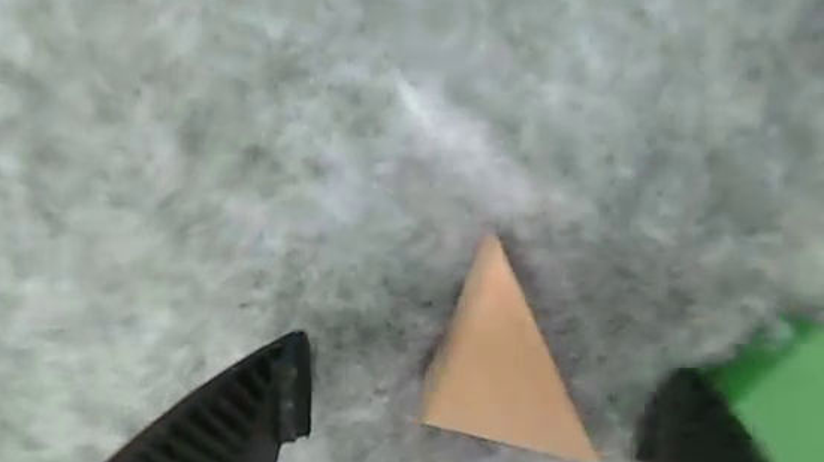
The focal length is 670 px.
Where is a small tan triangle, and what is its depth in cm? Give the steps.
Location: (503, 365)
Opposite edges: (422, 404), (547, 346)
Size in pixels = sqrt((547 - 422)**2 + (404 - 346)**2) = 138 px
True size ~ 2.4 cm
Depth = focal length * true size / size in pixels = 670 * 2.4 / 138 = 11.7 cm
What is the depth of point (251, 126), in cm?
10.4
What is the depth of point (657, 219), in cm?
11.4
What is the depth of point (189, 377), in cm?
12.1
